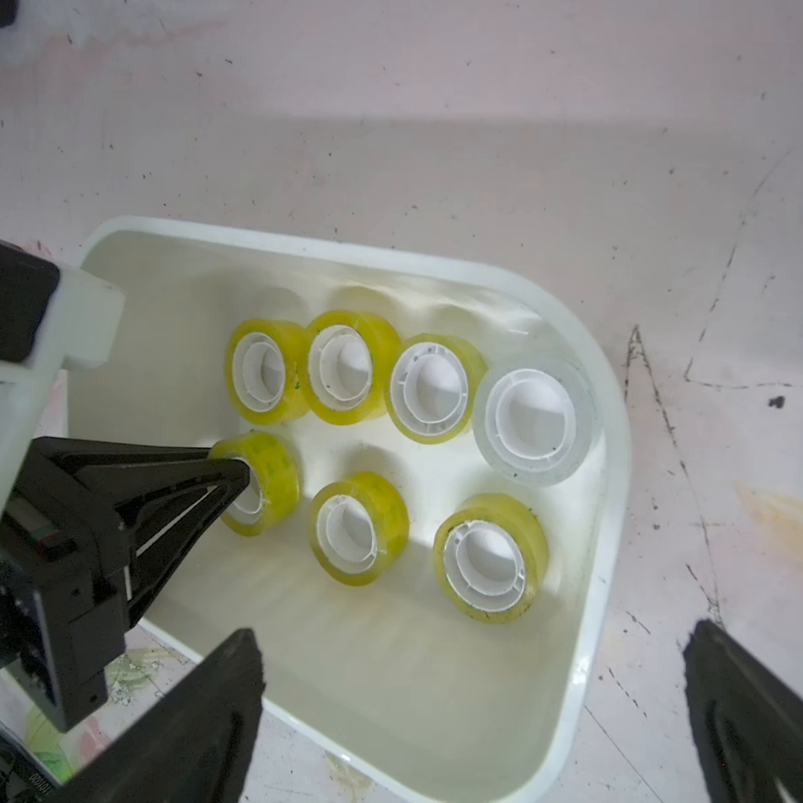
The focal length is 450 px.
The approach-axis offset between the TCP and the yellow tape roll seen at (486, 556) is 3 inches.
